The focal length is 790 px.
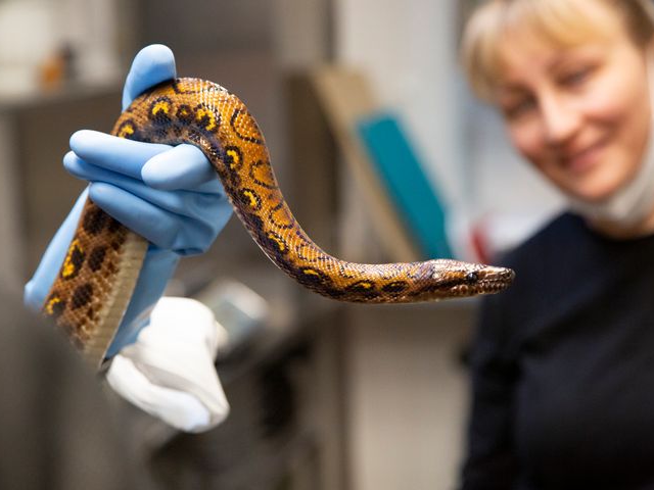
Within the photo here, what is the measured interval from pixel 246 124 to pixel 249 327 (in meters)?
1.29

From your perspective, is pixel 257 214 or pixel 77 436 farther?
pixel 257 214

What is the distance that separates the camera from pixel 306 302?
2131 millimetres

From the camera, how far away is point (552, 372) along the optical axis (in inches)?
43.4

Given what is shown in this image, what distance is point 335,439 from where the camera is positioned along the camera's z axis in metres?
2.38

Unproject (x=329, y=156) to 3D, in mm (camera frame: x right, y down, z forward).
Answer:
(8, -275, 2469)

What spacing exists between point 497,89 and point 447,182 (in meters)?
1.47

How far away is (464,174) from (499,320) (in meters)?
1.45

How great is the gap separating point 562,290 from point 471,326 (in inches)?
56.7

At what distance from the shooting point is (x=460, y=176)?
8.49ft

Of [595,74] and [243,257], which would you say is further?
[243,257]

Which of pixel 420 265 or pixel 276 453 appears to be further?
pixel 276 453

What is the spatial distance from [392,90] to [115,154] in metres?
2.09

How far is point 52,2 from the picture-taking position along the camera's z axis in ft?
4.89

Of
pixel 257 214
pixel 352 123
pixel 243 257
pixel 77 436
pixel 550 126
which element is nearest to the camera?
pixel 77 436

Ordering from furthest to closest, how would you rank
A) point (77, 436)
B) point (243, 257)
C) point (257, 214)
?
point (243, 257), point (257, 214), point (77, 436)

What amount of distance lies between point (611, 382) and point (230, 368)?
34.8 inches

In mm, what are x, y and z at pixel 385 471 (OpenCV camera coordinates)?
(183, 706, 2474)

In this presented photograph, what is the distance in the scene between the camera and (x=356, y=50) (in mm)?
2504

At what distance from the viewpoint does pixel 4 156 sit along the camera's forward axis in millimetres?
1358

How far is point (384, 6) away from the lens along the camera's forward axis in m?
2.47

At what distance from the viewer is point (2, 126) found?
4.54ft

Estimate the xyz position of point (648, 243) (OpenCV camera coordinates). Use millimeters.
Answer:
(422, -2, 1043)
